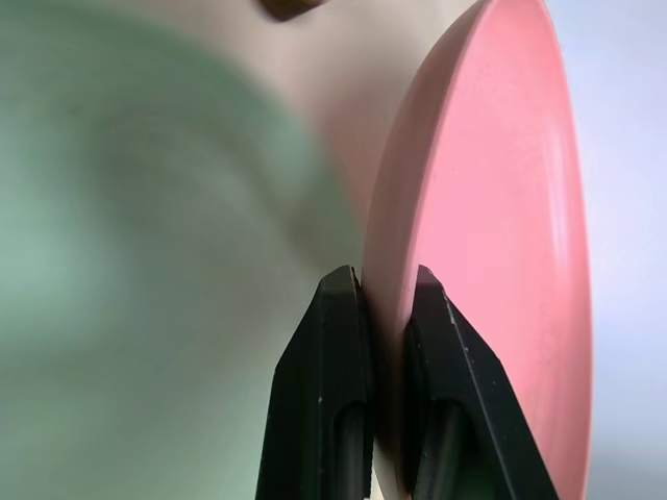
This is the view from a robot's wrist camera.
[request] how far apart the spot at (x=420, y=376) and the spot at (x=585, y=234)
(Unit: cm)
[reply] Approximately 20.6 cm.
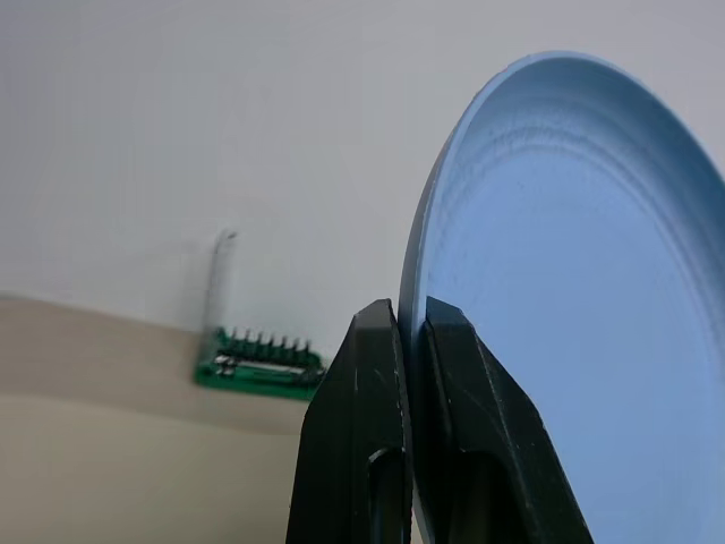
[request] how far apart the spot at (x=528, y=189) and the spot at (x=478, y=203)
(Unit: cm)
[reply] Approximately 2.5 cm.
